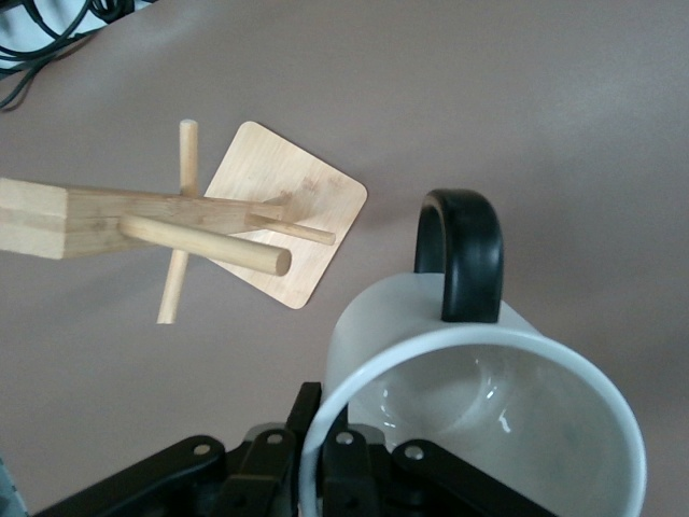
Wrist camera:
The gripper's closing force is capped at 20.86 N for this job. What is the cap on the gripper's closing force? The closing force is capped at 20.86 N.
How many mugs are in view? Just one
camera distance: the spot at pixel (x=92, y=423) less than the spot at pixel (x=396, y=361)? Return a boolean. False
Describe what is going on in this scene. A black gripper is at the rim of a white mug with a black handle. Beyond it, a wooden stand with several pegs and a square base sits on a plain grayish-brown surface. Some dark cables are bunched in the top left corner.
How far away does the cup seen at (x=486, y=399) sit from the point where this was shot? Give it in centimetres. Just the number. 19.4
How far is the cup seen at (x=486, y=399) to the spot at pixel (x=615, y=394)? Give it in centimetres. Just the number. 8.4
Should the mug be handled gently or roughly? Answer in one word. Gently
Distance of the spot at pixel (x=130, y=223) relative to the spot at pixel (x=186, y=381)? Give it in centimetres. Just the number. 39.0
